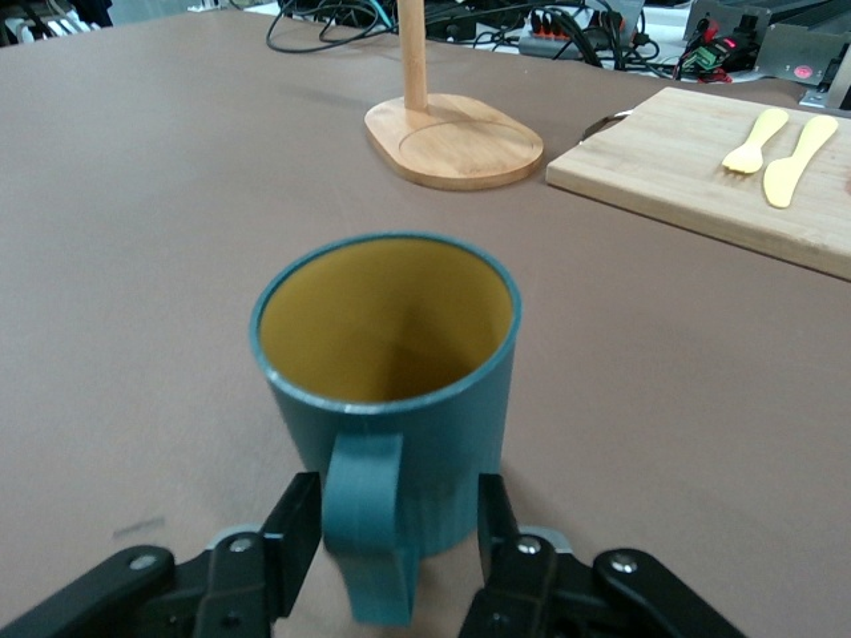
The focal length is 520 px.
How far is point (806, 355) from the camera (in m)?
0.266
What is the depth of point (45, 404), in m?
0.264
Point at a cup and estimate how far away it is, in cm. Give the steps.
Location: (386, 346)
Edges: (354, 238), (465, 537)
Size in the image = √((465 - 354)² + (537 - 238)²) = 319 px
Actual size ≈ 11.9 cm
Depth = focal length × actual size / size in the image = 520 × 11.9 / 319 = 19.4 cm
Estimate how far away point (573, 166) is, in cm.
40.4
